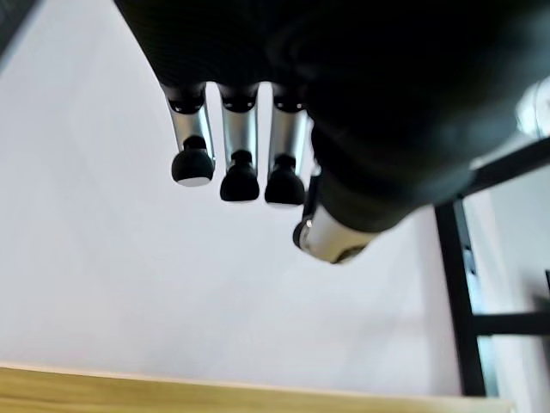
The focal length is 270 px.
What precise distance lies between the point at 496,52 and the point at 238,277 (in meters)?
0.171

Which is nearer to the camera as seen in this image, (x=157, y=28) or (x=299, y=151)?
(x=157, y=28)

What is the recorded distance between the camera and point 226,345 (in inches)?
6.46

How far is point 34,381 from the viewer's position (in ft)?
0.285

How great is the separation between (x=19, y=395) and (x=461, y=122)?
140 millimetres

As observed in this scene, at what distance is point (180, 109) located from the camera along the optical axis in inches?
4.26

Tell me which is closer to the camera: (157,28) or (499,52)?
(499,52)

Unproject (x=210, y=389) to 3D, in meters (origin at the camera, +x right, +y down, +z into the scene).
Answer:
(-0.028, 0.069, 0.110)

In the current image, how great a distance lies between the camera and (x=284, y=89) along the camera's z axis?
79mm

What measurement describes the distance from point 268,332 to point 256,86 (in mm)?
151

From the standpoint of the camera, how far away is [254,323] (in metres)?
0.178

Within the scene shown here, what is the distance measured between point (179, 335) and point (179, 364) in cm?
1.5

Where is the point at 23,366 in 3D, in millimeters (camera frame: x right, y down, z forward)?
(-124, 69, 127)

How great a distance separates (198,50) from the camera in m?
0.064

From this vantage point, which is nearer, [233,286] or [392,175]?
[392,175]

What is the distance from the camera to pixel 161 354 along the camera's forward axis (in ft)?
0.489

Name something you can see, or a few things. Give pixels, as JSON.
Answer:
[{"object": "white wall", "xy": [111, 283]}]

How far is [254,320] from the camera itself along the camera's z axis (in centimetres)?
17.9
